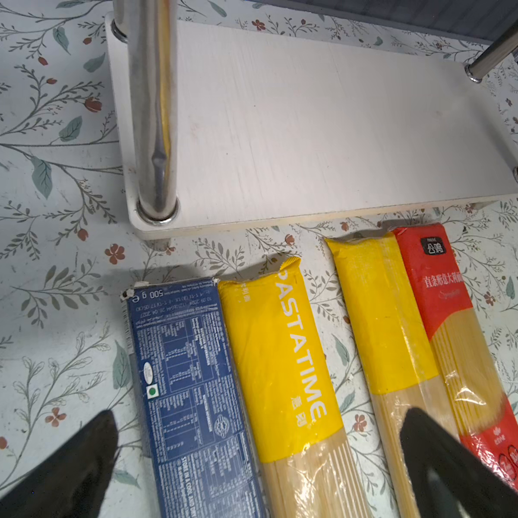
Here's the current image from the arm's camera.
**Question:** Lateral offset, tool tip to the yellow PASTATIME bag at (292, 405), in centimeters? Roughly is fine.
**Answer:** Right 3 centimeters.

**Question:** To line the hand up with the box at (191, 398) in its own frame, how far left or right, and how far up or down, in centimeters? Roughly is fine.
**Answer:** Left 5 centimeters and down 9 centimeters.

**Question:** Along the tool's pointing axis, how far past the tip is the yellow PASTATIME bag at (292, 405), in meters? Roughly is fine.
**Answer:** ~0.10 meters.

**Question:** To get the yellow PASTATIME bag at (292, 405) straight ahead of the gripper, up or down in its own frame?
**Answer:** Down.

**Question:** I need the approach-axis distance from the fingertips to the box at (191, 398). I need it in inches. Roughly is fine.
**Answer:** ~3 inches.

